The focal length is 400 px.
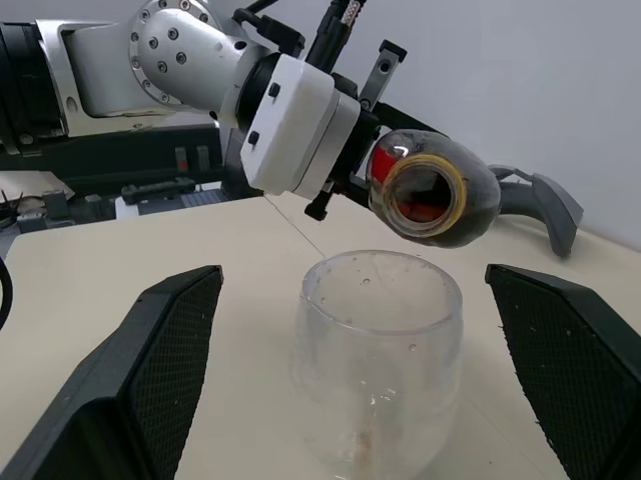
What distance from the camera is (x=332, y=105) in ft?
0.462

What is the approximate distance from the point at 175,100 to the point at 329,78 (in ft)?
0.372

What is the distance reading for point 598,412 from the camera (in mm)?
64

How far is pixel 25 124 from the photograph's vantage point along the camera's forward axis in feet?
0.715

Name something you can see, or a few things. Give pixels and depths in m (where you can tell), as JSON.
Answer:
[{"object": "bottle", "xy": [432, 189]}, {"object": "dark drink", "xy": [449, 222], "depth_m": 0.143}]

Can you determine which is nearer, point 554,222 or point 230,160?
point 554,222

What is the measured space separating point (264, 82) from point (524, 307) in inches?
6.19

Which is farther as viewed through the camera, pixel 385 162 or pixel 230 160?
pixel 230 160

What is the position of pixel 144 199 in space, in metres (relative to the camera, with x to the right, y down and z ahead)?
(-0.419, -0.100, 0.965)

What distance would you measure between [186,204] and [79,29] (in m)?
0.771

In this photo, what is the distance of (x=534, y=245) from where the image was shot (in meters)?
0.550

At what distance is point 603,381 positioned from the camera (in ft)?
0.207

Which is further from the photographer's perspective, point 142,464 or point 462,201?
point 462,201

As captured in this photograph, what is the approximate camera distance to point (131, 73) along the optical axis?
0.692ft

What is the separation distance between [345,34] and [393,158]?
5.3 cm

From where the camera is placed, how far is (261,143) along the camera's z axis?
5.82 inches

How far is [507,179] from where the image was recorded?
1.982ft

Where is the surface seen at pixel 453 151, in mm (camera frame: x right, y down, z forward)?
(51, -33, 147)
